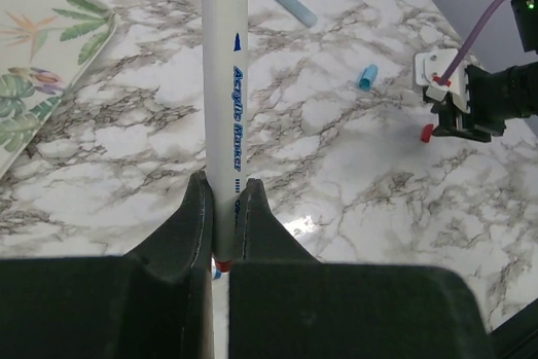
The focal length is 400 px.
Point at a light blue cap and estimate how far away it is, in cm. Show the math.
Position in the image: (369, 73)
Opposite edges: (362, 89), (374, 65)
Apparent size = √((374 - 362)² + (89 - 65)²) = 27 px
True size ≈ 4.1 cm
Depth = focal length · true size / apparent size = 400 · 4.1 / 27 = 60.7 cm
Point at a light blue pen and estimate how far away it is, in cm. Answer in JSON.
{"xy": [292, 4], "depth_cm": 64.5}
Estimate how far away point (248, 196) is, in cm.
12.0
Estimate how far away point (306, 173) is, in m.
0.506
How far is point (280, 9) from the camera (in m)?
0.643
